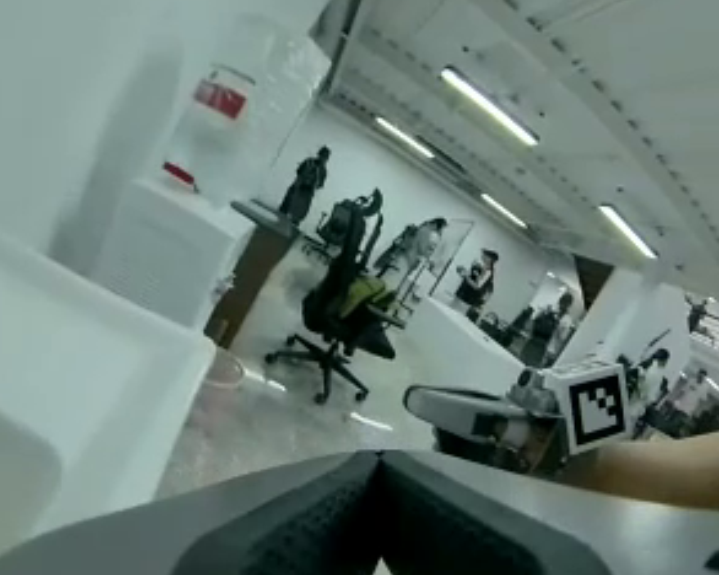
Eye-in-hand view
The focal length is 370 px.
Nearer to camera: the surface at (202, 202), or the surface at (344, 151)?
A: the surface at (344, 151)
B: the surface at (202, 202)
B
What's the distance from my viewpoint to the surface at (460, 200)?
A: 3.13 m
B: 4.96 m
B
At what distance from the camera does the surface at (658, 20) appear?
A: 1.50 m
B: 1.04 m
A
Estimate depth: the surface at (253, 183).
A: 0.27 m
B: 0.60 m
C: 0.40 m
D: 0.90 m
D
How far does the surface at (595, 232) lie from the point of view of this shot?
A: 4.65 m
B: 17.15 m
C: 8.93 m
D: 2.42 m
A
